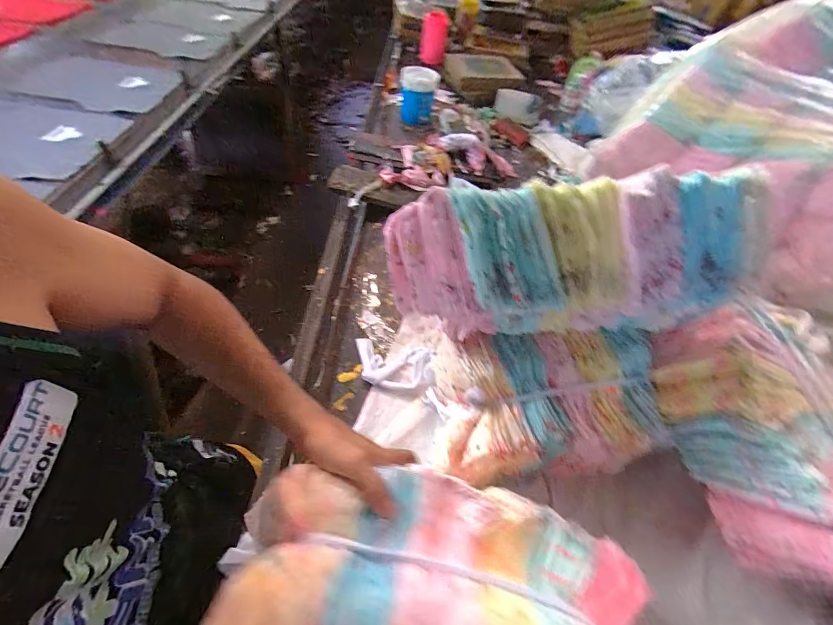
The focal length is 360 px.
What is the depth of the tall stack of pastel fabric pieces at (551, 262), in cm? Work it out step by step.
Opposite edges: (388, 260), (767, 243)
True size ~ 44.3 cm
Apparent size = sqrt((767 - 388)**2 + (260 - 243)**2) = 379 px
Distance from the camera = focal length * true size / apparent size = 360 * 44.3 / 379 = 42.1 cm
